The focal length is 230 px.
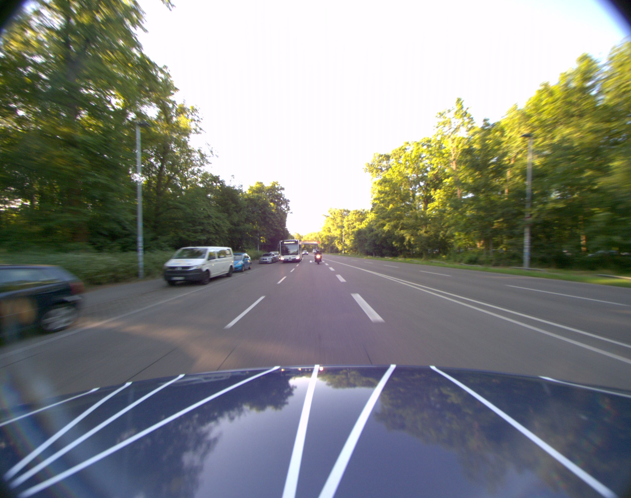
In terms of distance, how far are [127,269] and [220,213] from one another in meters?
13.8

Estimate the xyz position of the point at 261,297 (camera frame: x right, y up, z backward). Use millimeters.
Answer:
(-1978, -1798, -8300)

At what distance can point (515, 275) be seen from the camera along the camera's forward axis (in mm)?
11331

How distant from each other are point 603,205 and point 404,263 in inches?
505

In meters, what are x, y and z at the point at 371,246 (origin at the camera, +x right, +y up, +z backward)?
(10.48, 0.36, -42.23)

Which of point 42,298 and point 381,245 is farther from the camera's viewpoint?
point 381,245

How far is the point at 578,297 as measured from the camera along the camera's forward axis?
675 cm

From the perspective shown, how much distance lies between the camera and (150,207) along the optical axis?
66.0 feet

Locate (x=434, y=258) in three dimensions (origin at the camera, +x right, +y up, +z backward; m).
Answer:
(14.44, -1.11, -27.25)

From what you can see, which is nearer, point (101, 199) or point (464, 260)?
point (101, 199)

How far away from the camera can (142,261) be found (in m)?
12.9

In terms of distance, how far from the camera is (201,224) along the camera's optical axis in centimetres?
2134

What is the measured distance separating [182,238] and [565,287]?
2778 centimetres

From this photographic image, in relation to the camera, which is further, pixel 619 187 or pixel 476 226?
pixel 476 226

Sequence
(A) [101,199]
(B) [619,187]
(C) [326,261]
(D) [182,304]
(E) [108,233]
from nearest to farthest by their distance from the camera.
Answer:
1. (D) [182,304]
2. (B) [619,187]
3. (A) [101,199]
4. (E) [108,233]
5. (C) [326,261]

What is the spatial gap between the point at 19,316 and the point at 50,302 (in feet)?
1.76

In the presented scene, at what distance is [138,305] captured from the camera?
7.62m

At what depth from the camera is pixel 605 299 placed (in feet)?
21.1

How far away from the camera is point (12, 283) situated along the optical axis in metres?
4.23

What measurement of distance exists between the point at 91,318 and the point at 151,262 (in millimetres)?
8357

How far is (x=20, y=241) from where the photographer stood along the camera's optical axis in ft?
37.6

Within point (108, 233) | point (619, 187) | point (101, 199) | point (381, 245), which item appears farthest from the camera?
point (381, 245)

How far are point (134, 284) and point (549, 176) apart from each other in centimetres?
2536
